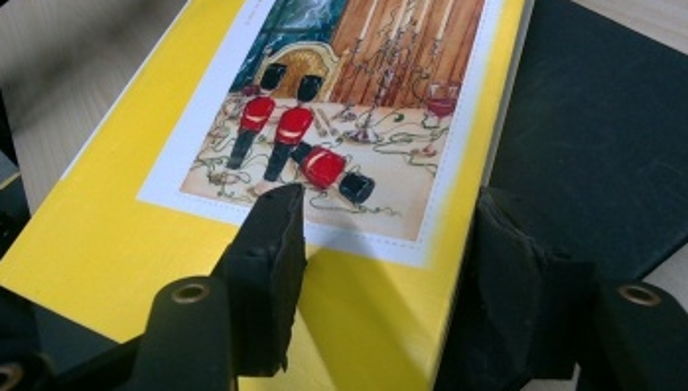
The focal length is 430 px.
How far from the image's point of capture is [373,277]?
94mm

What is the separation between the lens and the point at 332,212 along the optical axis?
10.6 cm

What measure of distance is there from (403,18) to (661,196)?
0.090m

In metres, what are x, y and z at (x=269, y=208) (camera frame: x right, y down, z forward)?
(-0.015, 0.003, 0.085)

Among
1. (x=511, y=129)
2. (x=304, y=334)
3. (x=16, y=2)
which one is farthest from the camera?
(x=16, y=2)

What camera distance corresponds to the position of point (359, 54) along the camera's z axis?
139 millimetres

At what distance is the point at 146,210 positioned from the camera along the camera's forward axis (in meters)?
0.141

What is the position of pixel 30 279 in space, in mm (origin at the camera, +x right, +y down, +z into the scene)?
(-104, 28, 144)

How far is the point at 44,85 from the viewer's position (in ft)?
0.982

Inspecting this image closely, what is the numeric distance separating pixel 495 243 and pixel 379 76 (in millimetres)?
68

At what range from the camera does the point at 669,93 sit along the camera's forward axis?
4.43 inches

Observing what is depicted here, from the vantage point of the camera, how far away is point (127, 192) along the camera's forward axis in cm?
14.9

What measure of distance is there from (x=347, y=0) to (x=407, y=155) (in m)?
0.083

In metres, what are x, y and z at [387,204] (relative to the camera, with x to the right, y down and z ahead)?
(0.010, 0.002, 0.101)

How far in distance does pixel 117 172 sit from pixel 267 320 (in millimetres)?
116

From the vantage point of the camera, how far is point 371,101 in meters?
0.124

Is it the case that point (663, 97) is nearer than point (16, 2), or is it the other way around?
point (663, 97)

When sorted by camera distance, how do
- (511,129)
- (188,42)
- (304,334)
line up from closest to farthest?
(304,334) → (511,129) → (188,42)

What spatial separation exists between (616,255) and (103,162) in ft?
0.557

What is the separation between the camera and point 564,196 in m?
0.113

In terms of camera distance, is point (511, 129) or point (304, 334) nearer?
point (304, 334)

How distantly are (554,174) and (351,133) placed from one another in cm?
5.7
